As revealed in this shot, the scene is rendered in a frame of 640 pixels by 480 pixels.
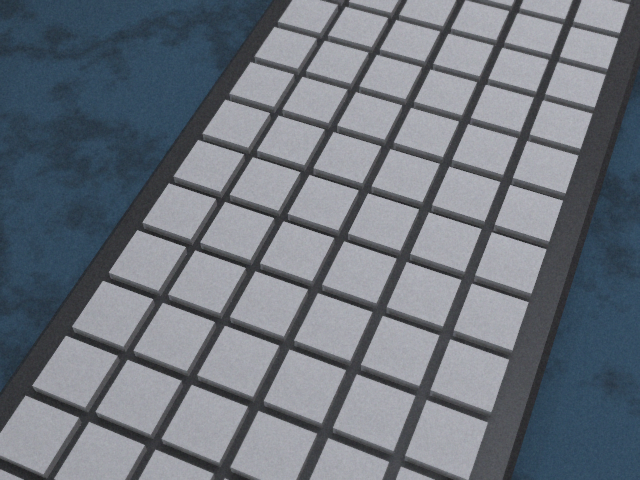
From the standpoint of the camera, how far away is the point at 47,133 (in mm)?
305

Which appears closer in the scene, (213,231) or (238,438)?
(238,438)

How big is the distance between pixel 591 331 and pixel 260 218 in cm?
10.1

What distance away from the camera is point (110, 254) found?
25.8 centimetres

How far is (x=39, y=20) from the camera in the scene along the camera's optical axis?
0.340m

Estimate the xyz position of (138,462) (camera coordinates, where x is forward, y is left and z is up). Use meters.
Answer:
(0.220, 0.045, -0.055)

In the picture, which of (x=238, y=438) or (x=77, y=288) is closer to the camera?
(x=238, y=438)

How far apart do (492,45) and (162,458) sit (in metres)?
0.175

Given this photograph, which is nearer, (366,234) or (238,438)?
(238,438)

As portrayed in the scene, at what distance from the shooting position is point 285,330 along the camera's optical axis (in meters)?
0.238

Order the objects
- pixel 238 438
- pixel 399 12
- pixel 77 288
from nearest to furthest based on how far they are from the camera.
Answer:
pixel 238 438 < pixel 77 288 < pixel 399 12

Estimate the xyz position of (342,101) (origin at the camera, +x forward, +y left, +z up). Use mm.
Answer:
(290, -7, 45)

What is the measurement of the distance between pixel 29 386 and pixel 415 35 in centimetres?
17.0

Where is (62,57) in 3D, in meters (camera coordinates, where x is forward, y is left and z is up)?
(0.328, 0.095, 0.067)

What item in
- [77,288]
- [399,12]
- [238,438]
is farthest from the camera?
[399,12]

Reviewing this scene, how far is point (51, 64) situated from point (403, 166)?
14.1 cm

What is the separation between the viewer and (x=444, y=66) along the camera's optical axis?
0.973 ft

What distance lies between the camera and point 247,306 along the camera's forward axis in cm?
24.3

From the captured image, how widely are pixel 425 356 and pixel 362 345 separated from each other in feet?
0.057

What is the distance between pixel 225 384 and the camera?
0.752 feet

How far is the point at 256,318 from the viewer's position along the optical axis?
0.241 meters

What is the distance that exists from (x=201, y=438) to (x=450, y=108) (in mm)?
132

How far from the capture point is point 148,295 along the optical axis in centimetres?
24.9
